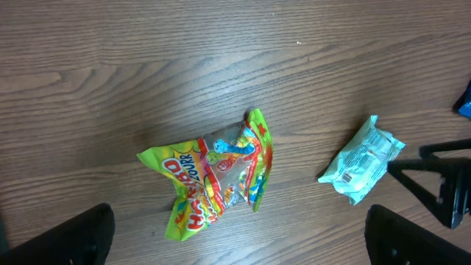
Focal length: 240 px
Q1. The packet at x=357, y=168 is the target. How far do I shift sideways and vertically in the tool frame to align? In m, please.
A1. The sideways and vertical offset from the gripper's axis to the packet at x=357, y=168 is 0.176 metres to the right and 0.127 metres down.

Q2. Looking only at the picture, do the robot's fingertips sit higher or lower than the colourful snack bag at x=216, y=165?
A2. The robot's fingertips are lower in the picture.

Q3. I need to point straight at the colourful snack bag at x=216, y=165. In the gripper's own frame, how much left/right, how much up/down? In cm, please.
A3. To center the colourful snack bag at x=216, y=165 on the tool axis, the gripper moves 2.4 centimetres to the left and 8.9 centimetres down.

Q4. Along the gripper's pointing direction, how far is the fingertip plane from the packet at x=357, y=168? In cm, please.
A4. 21.8 centimetres from the fingertips.

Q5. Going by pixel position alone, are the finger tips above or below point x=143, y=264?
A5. The finger tips appear above point x=143, y=264 in the image.

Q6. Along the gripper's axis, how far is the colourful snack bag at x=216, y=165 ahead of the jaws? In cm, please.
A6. Approximately 17.0 centimetres.

